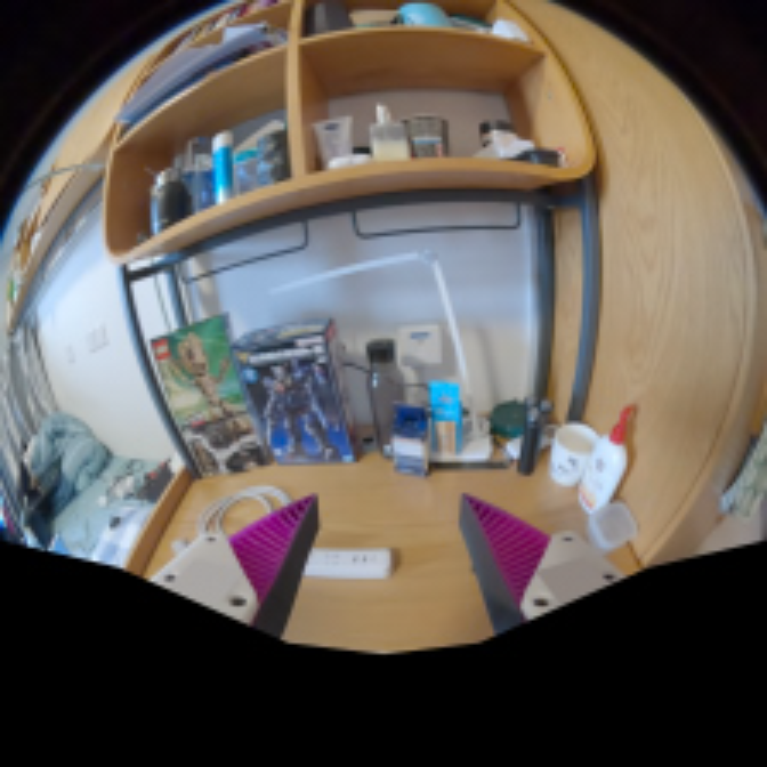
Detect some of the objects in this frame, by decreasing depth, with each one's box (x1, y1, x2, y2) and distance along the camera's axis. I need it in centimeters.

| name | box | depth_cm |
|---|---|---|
| white desk lamp | [271, 250, 493, 462] | 60.0 |
| small blue box | [428, 380, 462, 455] | 56.4 |
| clear plastic container | [366, 339, 404, 459] | 56.2 |
| small blue box | [390, 404, 428, 476] | 55.0 |
| blue robot model box | [233, 318, 360, 466] | 53.3 |
| white cable | [199, 486, 291, 538] | 50.0 |
| white mug | [548, 421, 599, 486] | 45.9 |
| white power strip | [305, 548, 390, 579] | 38.9 |
| white glue bottle | [579, 407, 637, 514] | 35.3 |
| clear plastic container | [589, 503, 637, 551] | 32.6 |
| clear plastic container | [185, 137, 216, 212] | 31.8 |

